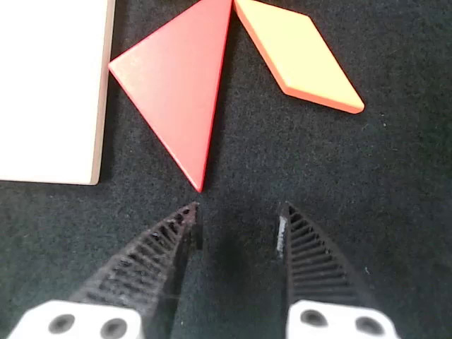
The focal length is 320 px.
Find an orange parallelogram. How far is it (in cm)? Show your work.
Pixel: (299, 56)
Edges: (272, 72), (323, 40)
Size in the image = √((323 − 272)² + (72 − 40)²) = 60 px
Real size ≈ 2.8 cm
Distance from the camera = focal length × real size / size in the image = 320 × 2.8 / 60 = 14.9 cm
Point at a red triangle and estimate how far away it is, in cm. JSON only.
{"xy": [179, 87], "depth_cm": 14.2}
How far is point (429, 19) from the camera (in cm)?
15.6
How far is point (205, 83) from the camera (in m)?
0.143
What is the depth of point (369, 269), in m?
0.148
